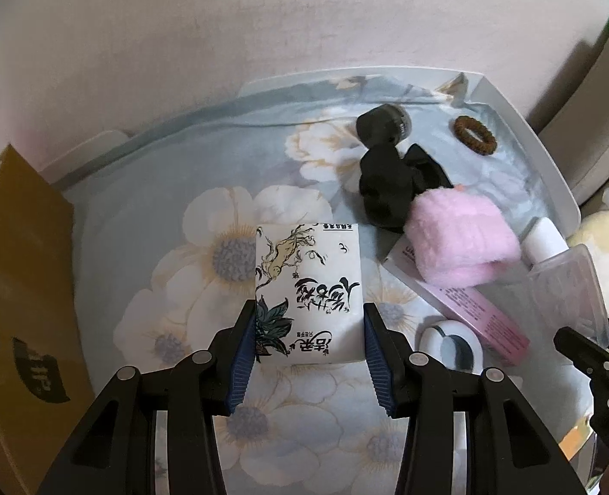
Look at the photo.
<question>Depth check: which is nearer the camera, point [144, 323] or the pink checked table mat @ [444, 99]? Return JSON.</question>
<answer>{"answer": null}</answer>
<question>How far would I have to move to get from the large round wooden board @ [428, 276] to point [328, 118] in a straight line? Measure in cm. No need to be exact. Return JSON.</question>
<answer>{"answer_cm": null}</answer>
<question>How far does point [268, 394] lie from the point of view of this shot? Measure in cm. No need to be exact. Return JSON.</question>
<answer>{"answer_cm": 14}</answer>
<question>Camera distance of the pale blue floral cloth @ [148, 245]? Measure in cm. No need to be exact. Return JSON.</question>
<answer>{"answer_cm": 17}</answer>
